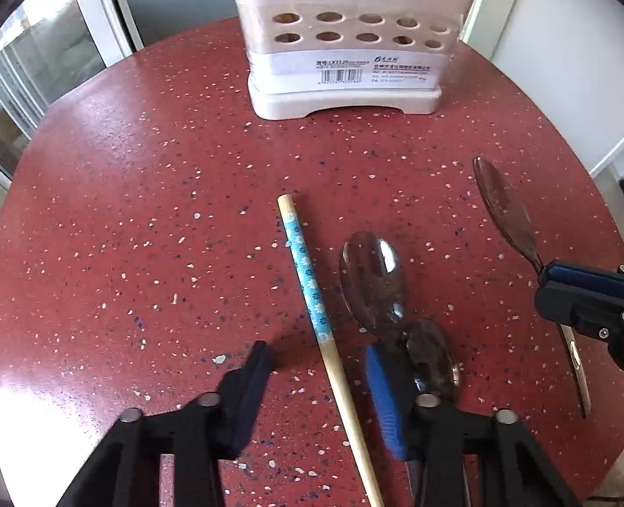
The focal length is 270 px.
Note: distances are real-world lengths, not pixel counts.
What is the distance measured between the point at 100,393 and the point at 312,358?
0.442ft

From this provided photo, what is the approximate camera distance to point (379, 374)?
0.296 feet

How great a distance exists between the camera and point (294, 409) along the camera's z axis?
0.113m

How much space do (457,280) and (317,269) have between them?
7.9cm

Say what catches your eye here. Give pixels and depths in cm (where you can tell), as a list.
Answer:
- wooden chopstick (311, 295): 12.8 cm
- white wall (580, 66)
- round red speckled table (140, 224): 15.5 cm

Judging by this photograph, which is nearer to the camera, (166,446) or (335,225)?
(166,446)

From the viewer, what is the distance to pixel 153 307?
0.437ft

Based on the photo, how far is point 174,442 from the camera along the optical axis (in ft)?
0.172

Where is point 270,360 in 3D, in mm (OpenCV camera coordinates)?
(-18, 46, 110)

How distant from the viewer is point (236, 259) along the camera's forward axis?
0.143 m

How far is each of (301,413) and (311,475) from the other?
3.4cm

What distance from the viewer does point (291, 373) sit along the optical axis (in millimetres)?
120

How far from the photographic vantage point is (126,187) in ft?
0.556

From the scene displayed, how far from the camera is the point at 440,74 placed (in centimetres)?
16.0

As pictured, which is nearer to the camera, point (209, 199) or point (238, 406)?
point (238, 406)

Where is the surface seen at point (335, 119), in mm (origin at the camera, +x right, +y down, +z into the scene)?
(17, -102, 188)

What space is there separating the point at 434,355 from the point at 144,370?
156 mm

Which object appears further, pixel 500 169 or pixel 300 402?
pixel 500 169
